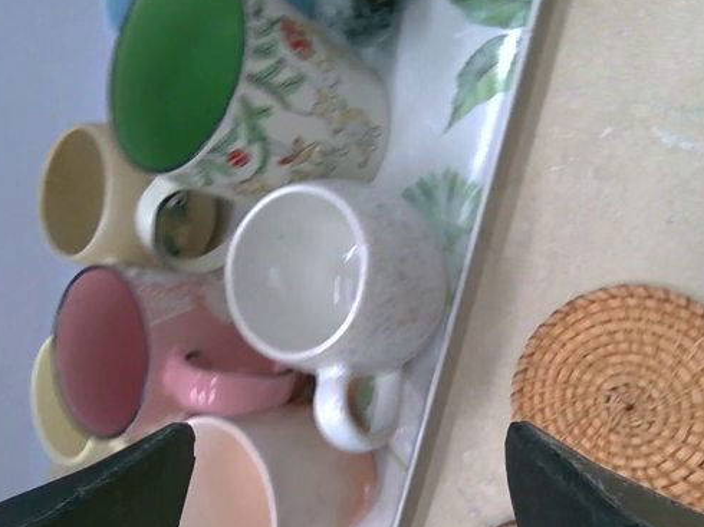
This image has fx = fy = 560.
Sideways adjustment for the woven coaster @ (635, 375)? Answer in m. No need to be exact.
Right 0.12 m.
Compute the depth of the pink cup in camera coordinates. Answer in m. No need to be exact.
0.25 m.
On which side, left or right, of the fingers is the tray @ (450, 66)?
Right.
